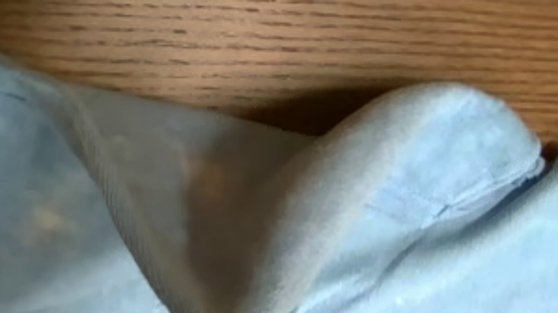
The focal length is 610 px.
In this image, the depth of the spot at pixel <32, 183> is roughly 20.7 centimeters.
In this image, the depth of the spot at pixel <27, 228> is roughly 21.0 centimeters.
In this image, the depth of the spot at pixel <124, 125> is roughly 21.0 centimeters.
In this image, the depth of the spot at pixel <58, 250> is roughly 21.5 centimeters.
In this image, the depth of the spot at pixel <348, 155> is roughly 22.3 centimeters.
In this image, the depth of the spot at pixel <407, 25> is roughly 23.8 centimeters.
